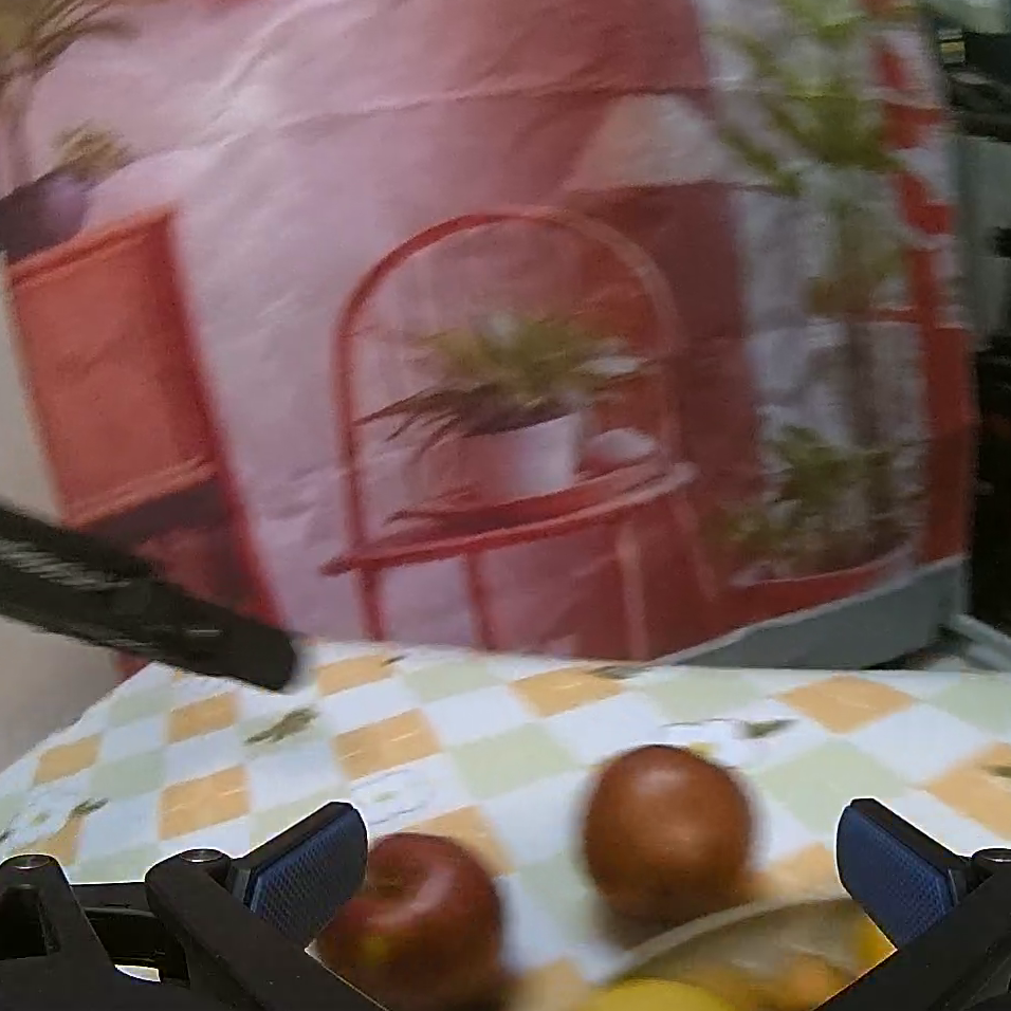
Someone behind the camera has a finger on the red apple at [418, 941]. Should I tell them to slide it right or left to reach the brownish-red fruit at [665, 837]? right
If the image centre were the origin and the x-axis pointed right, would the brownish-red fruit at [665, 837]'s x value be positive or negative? positive
